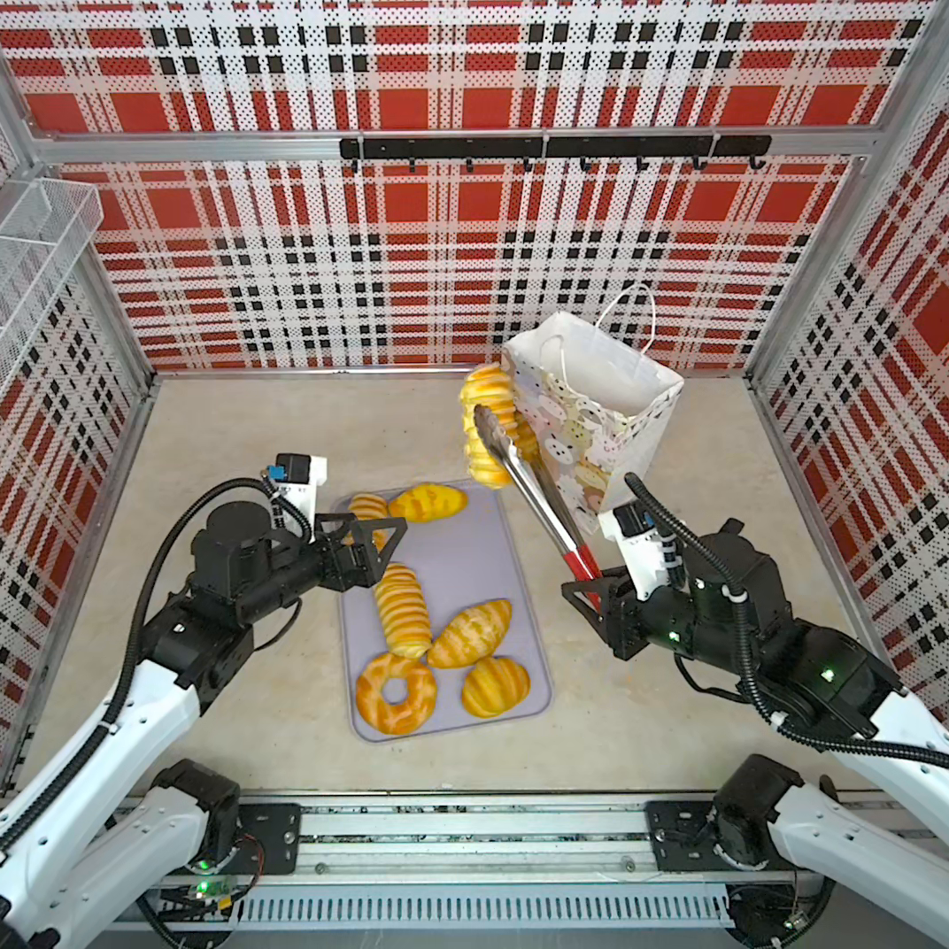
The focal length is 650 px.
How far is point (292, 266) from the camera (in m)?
1.10
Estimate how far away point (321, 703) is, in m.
0.85
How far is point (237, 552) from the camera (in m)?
0.56
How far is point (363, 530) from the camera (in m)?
0.65
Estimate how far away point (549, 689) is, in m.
0.85
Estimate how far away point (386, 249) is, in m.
1.08
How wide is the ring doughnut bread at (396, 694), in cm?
10.8
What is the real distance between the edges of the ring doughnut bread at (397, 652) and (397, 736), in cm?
10.0
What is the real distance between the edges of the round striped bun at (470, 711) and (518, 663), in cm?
8.6
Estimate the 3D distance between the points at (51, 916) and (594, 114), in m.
1.04
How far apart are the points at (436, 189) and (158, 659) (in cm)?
76.1
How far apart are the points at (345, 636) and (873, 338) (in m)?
0.88
